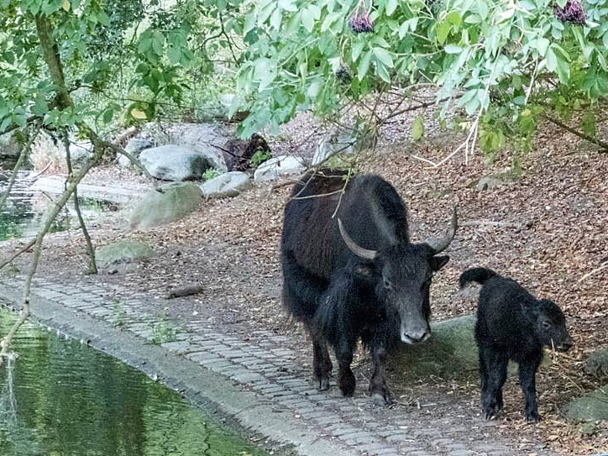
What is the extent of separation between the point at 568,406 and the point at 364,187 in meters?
3.21

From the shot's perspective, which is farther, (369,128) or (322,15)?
(369,128)

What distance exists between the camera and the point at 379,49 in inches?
396

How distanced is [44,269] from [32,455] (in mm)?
13706

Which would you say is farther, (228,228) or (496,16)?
(228,228)

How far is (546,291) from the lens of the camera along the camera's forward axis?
72.3ft

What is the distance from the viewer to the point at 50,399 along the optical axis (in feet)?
60.1

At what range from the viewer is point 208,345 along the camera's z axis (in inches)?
833

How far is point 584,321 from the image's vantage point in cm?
1999

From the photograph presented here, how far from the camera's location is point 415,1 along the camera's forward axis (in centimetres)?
1019

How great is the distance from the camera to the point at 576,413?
15376 mm

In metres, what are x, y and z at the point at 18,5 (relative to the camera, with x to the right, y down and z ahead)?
(-2.21, -1.72, 16.33)

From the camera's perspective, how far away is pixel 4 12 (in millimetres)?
17093

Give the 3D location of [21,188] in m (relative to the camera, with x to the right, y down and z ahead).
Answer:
(-6.57, -0.92, 49.25)

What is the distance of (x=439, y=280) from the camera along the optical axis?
24.0m

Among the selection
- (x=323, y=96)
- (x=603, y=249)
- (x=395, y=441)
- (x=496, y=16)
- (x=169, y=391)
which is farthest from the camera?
(x=603, y=249)

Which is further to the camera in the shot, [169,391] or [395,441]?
[169,391]

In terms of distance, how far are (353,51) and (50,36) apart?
23.2ft

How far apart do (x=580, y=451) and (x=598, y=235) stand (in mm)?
10936

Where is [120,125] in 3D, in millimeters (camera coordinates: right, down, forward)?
(-1853, -1035, 21374)

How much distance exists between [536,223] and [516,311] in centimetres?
1119

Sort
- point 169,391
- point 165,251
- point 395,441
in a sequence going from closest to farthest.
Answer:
1. point 395,441
2. point 169,391
3. point 165,251

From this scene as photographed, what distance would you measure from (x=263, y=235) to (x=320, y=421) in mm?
14459
